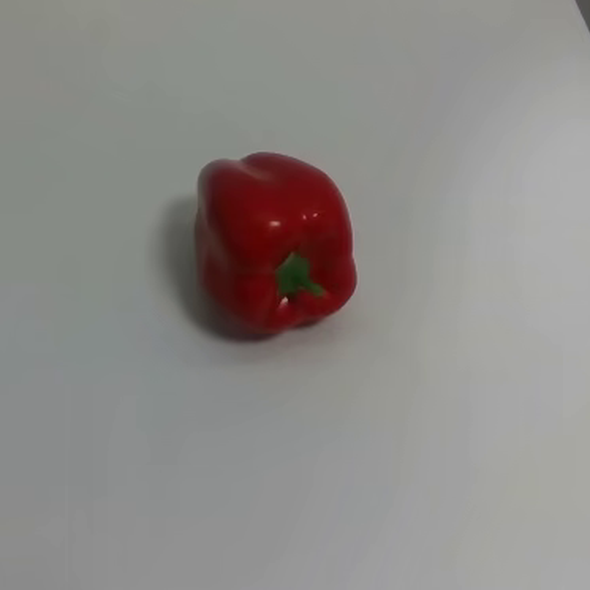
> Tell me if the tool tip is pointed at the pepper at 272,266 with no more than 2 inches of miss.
nope
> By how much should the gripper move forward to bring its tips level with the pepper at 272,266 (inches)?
11.7 inches
